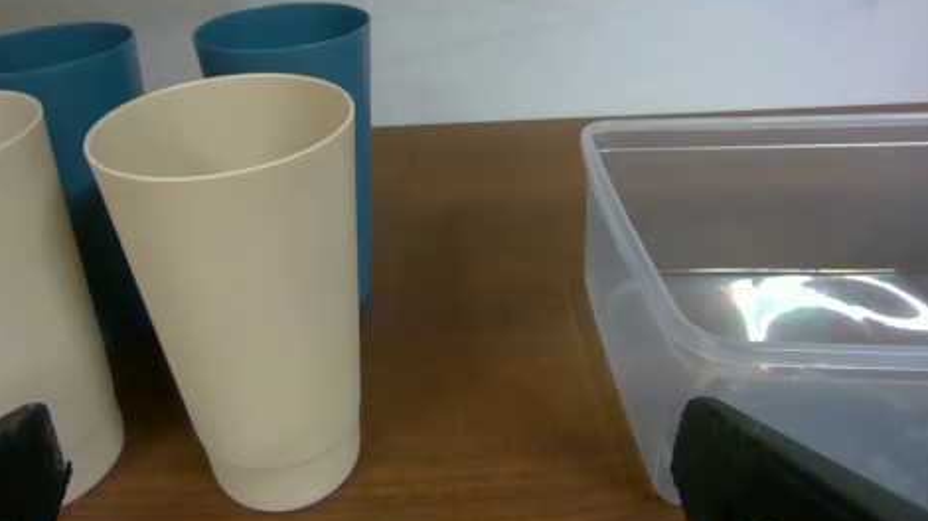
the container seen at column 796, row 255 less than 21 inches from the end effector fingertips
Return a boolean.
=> True
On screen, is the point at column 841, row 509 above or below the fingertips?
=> Below
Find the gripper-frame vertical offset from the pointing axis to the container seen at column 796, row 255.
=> Down: 4.7 inches
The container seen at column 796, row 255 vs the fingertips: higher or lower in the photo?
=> Higher
